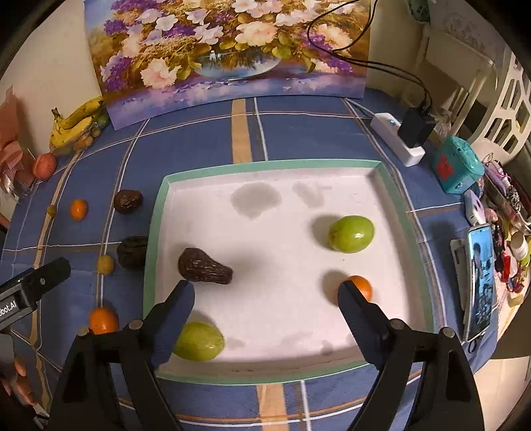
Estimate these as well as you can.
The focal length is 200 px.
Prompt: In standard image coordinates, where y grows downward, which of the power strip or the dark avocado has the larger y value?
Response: the dark avocado

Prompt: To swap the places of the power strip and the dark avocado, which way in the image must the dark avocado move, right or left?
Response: right

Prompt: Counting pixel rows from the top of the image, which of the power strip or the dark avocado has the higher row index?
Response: the dark avocado

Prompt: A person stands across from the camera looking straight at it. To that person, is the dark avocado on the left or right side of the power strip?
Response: right

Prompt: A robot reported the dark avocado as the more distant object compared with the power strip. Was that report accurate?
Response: no

